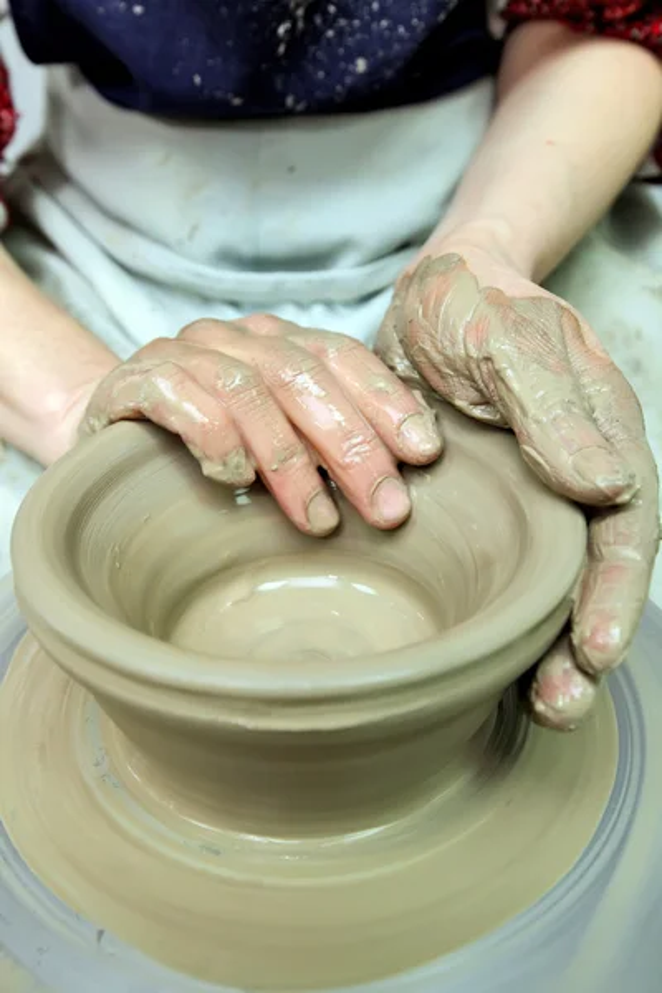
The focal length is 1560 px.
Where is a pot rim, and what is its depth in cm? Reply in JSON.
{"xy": [265, 676], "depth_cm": 51.7}
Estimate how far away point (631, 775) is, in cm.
62.9
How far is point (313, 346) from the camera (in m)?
0.685
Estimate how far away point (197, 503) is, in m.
0.676
